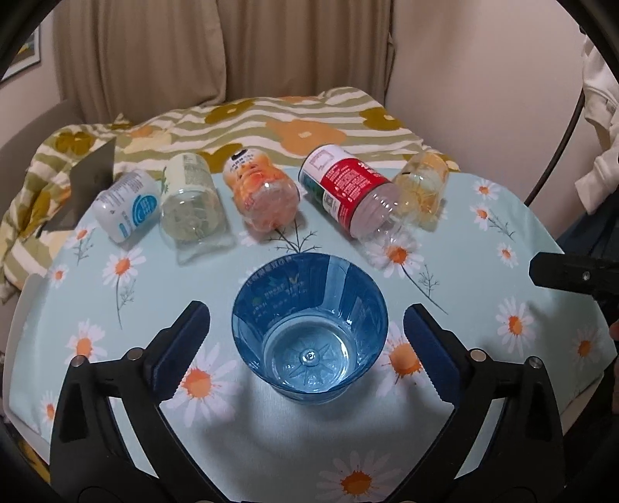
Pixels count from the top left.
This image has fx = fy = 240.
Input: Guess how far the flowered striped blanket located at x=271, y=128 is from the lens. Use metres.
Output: about 0.783 metres
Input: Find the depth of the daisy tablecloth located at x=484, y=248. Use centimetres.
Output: about 22.9 centimetres
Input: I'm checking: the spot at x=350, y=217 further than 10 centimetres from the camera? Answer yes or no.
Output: yes
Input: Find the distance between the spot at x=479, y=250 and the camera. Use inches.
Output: about 8.9 inches
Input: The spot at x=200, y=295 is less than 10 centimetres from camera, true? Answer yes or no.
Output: no
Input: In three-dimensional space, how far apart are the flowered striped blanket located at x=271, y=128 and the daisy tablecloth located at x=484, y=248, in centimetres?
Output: about 76.4 centimetres
